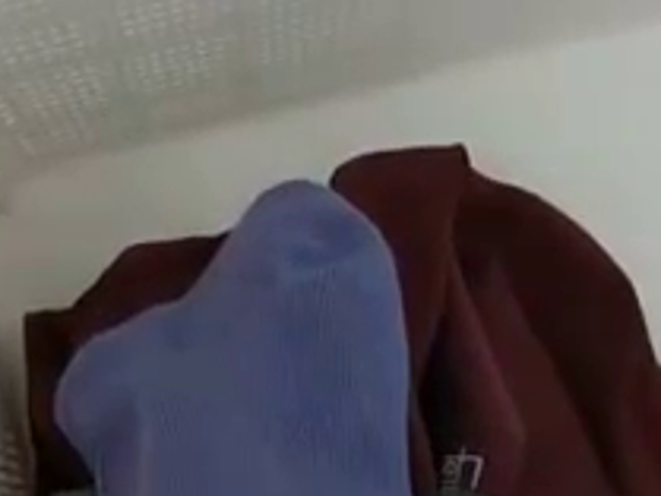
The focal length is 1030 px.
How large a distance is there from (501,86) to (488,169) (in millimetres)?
22

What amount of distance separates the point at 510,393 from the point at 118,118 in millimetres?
111

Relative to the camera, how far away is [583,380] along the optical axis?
24.3 centimetres

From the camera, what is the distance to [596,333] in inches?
9.69

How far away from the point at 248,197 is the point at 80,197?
0.043 m

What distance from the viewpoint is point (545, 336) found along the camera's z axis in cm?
24.1

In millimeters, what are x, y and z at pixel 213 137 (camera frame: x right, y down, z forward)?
(-31, -28, 268)

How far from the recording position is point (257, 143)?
27.0 centimetres

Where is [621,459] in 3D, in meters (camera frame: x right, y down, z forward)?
(0.064, 0.048, 0.239)

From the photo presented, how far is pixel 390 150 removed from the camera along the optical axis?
0.248 metres

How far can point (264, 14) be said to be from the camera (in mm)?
223

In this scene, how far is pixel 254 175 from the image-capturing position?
10.54 inches

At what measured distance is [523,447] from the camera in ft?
0.722

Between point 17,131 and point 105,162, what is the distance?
0.100ft

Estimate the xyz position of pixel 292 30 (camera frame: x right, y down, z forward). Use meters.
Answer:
(-0.010, -0.048, 0.234)

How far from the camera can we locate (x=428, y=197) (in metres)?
0.239
